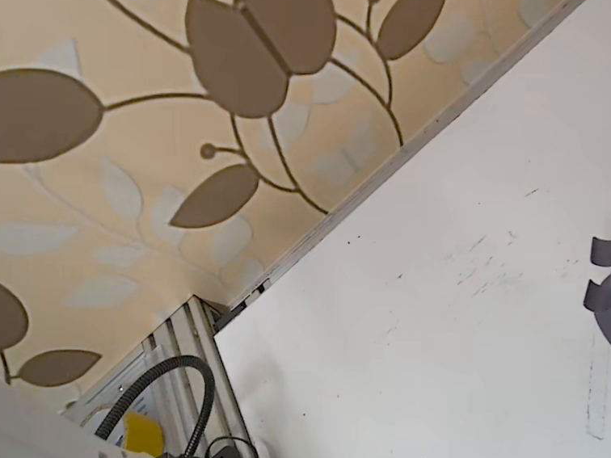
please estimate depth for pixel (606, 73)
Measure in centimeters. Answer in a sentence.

Relative to the camera, pixel (606, 73) sits at a depth of 52.0 cm.

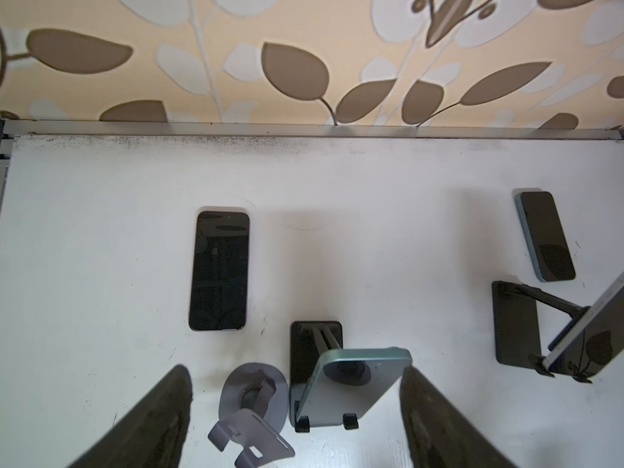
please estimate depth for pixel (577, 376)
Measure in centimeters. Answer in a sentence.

Relative to the camera, pixel (577, 376) sits at a depth of 34.7 cm.

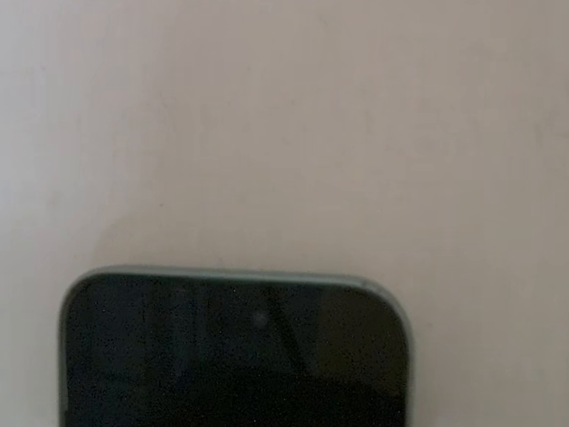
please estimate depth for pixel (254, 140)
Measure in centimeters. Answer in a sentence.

Relative to the camera, pixel (254, 140) sits at a depth of 10.5 cm.

